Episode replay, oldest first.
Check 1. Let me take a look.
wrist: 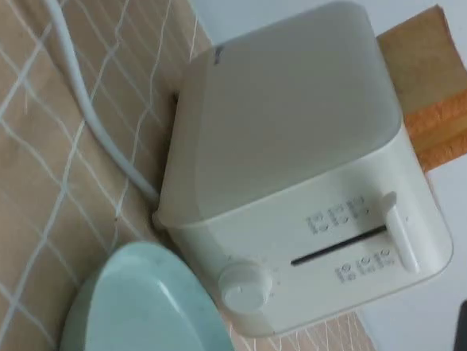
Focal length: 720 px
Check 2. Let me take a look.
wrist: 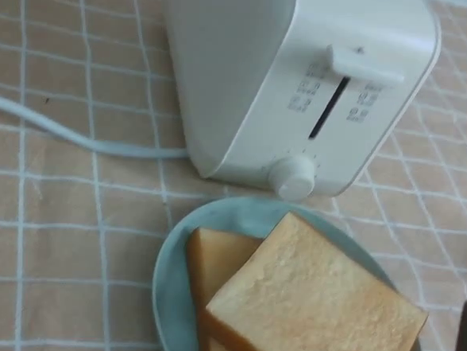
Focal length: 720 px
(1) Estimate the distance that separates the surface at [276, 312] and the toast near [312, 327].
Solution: around 0.9 inches
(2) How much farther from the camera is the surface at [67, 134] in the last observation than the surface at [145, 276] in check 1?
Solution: 3.0 inches
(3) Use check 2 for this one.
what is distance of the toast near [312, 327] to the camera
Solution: around 16.3 inches
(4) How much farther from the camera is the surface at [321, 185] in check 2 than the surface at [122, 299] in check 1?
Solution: 5.6 inches
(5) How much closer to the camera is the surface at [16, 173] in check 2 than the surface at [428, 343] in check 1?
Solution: 22.2 inches
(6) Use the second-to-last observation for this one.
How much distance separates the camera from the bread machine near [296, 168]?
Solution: around 16.3 inches
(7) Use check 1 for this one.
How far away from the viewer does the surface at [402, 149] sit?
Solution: around 15.8 inches
